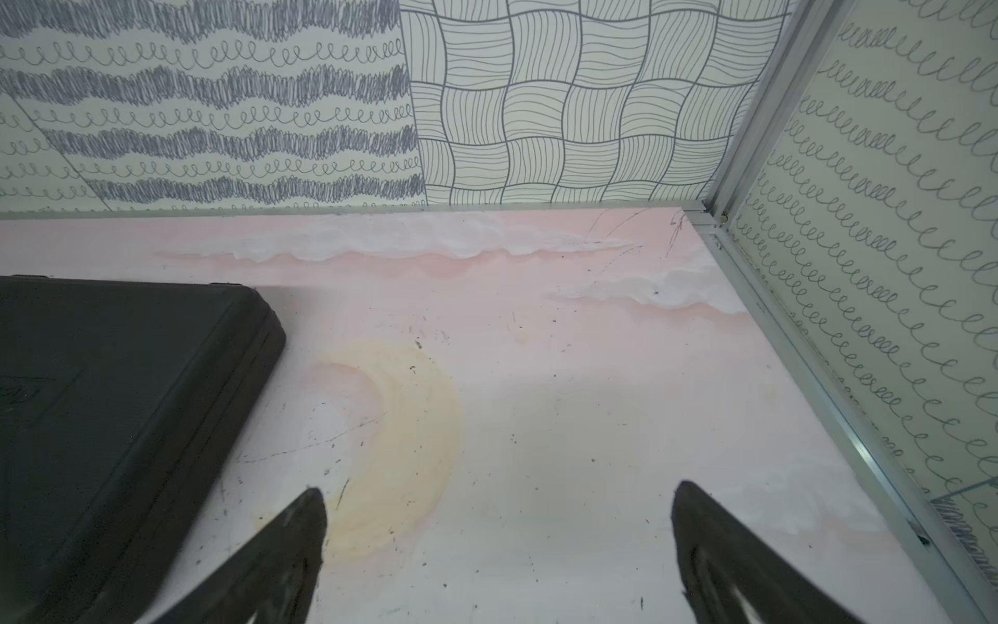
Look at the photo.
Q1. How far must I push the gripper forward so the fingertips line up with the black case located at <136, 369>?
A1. 10.6 centimetres

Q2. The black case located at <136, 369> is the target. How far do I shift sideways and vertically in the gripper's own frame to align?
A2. 21.6 centimetres left and 3.8 centimetres down

